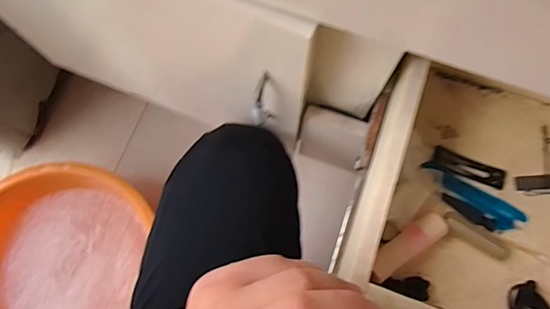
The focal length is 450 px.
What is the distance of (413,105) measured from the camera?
332 millimetres

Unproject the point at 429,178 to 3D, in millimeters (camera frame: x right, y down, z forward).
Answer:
(134, 19, 389)

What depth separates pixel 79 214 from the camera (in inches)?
31.47

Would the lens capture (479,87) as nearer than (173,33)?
Yes

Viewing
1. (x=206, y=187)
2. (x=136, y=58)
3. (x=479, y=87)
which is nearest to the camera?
(x=479, y=87)

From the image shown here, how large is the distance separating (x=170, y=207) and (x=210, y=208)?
42 millimetres

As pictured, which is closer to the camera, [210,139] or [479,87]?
[479,87]

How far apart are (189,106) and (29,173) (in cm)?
34.6

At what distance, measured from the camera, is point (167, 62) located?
2.994ft

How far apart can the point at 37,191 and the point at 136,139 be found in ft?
0.65

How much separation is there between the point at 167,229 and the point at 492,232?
0.31m

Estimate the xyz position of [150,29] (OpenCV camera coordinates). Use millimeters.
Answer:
(-239, -243, 848)

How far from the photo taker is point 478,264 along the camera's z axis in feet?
1.26

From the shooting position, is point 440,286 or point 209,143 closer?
point 440,286

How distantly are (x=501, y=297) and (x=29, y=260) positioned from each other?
0.73 m

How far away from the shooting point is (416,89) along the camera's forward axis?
1.100 feet

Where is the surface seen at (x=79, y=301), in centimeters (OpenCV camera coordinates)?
(-32.5, 24.2, 78.1)

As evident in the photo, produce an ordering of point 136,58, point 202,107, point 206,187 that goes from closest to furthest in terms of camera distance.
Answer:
point 206,187
point 136,58
point 202,107

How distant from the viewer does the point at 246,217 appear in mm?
499

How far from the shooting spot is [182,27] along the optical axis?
2.892 feet

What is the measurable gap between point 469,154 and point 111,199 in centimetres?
60.7

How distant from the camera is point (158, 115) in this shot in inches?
35.02

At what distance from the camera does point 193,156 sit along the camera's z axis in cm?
49.5
